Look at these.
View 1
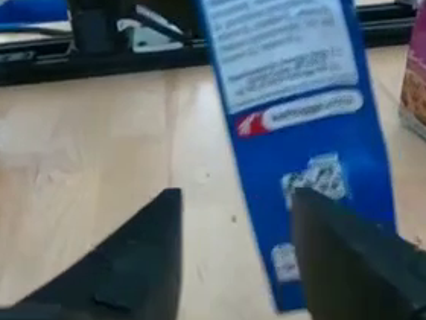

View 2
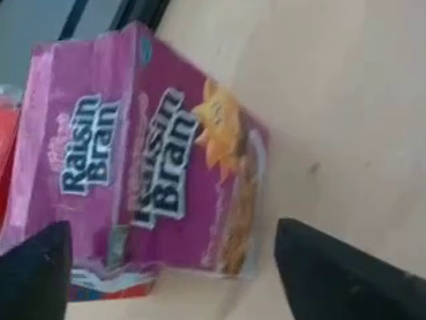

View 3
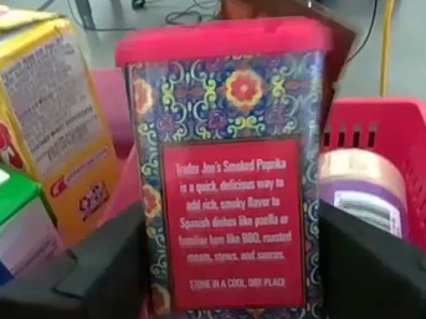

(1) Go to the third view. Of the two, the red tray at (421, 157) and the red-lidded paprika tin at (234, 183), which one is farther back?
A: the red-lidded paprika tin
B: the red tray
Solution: B
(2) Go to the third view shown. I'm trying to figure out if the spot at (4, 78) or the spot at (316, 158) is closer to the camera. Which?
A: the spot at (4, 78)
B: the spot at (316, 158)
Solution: B
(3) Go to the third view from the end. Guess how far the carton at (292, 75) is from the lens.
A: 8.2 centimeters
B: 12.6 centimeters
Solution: B
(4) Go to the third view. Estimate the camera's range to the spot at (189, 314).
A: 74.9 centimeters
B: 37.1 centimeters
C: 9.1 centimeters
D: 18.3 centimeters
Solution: C
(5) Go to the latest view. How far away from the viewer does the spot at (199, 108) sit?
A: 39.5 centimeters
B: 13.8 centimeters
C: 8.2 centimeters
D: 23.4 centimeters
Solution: C
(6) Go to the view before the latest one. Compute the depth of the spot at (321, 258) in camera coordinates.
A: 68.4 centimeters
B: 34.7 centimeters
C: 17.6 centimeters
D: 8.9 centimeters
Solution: D
